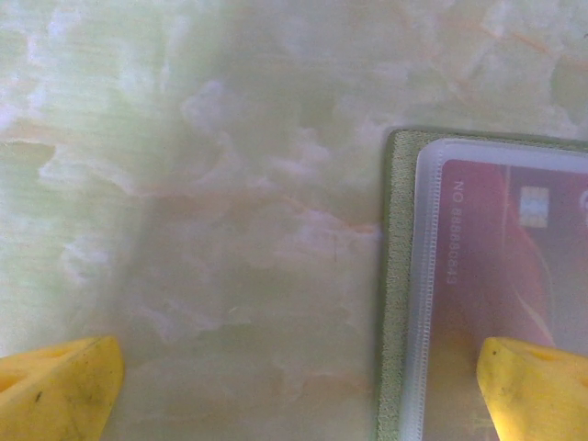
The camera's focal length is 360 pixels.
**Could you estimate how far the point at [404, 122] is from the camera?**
4.1 in.

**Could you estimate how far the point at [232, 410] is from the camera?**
3.8 in.

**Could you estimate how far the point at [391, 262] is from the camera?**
4.1 in.

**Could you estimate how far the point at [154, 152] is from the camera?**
3.9 in.

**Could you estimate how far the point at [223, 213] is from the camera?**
3.9 in.

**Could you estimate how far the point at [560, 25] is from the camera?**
4.4 in.

